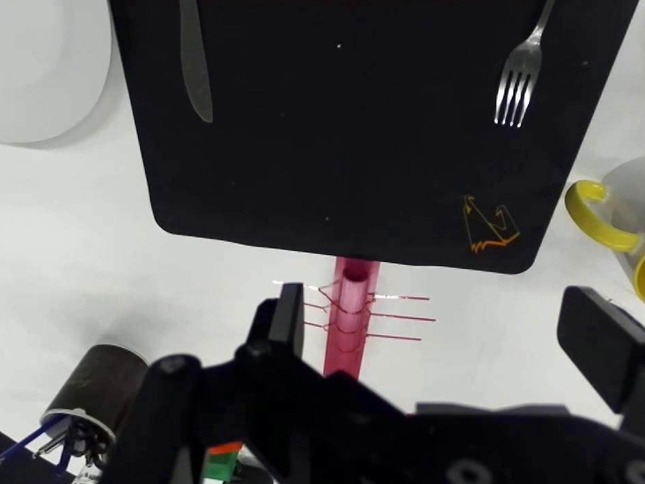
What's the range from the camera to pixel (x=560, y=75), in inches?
13.3 in

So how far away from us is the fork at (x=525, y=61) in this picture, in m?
0.334 m

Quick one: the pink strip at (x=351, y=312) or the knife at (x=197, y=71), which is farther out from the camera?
the pink strip

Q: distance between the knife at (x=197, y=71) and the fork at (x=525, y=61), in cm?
25.0 cm

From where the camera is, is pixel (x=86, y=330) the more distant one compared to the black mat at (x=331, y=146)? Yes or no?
yes

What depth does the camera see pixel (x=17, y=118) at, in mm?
410 mm

